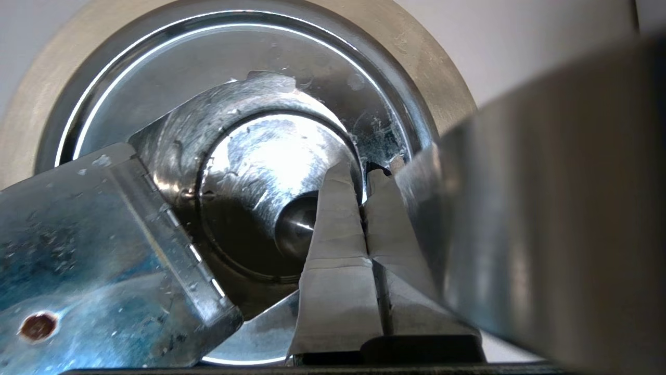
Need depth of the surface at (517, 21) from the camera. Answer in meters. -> around 0.227 m
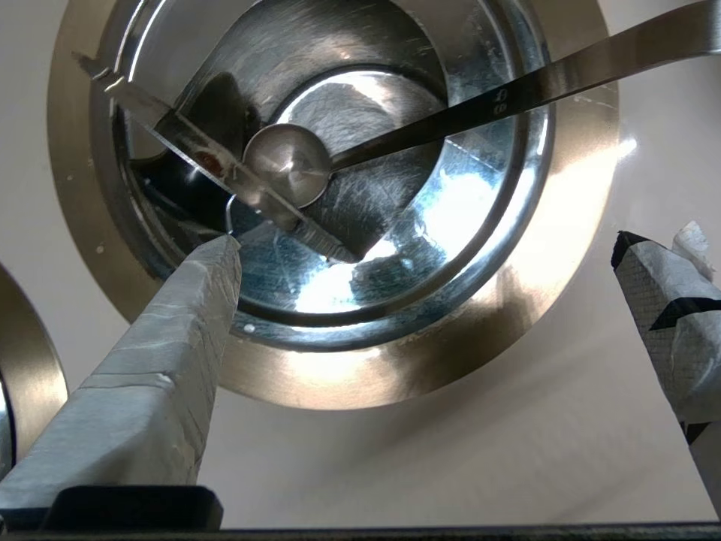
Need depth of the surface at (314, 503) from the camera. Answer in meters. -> around 0.266 m
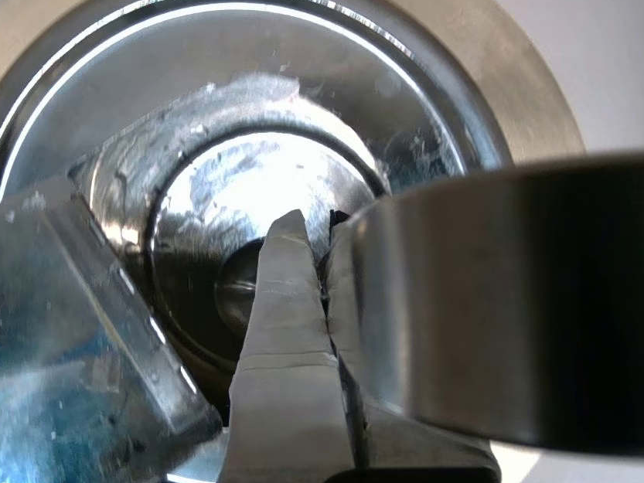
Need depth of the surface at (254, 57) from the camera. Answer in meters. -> around 0.218 m
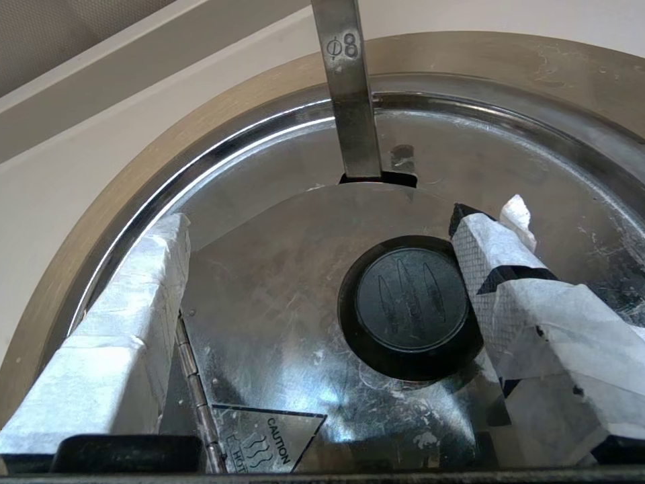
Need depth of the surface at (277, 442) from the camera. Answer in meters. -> around 0.139 m
